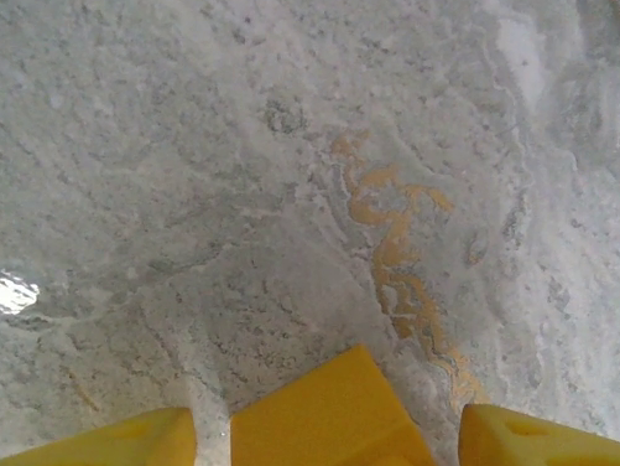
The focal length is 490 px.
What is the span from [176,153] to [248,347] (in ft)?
0.131

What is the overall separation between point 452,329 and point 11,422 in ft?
0.295

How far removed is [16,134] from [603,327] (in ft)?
0.414

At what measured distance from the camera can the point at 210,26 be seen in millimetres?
84

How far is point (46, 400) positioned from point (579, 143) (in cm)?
11.8

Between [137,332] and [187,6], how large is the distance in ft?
0.194

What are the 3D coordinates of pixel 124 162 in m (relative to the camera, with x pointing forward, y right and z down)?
(0.086, -0.033, -0.012)

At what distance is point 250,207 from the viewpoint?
0.091 m

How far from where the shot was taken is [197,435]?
99 mm

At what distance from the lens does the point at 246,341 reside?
3.79 inches

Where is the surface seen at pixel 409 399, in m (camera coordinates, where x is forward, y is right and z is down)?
(0.105, 0.022, 0.037)

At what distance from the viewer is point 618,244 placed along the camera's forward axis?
106mm

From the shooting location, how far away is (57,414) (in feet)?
0.305

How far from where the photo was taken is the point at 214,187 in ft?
0.293

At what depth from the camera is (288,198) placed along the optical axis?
0.092 m

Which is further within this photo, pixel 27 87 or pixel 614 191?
pixel 614 191

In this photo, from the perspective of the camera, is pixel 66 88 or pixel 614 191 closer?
pixel 66 88

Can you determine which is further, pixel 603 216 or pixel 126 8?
pixel 603 216

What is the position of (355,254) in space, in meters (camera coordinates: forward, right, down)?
(0.096, 0.009, 0.004)

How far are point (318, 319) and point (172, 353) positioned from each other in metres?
0.029

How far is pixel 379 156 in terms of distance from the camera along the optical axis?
93mm
